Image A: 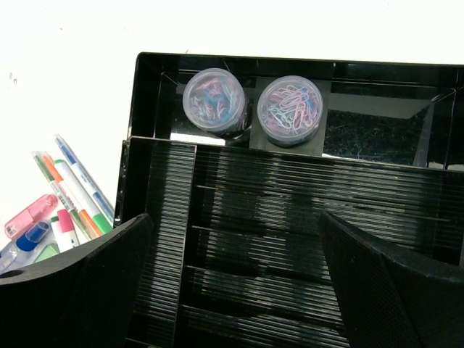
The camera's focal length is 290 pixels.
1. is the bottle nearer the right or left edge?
left
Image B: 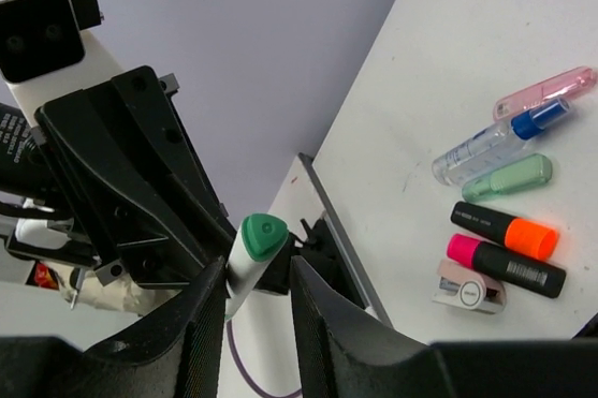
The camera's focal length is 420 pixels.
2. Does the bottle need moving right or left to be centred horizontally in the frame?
left
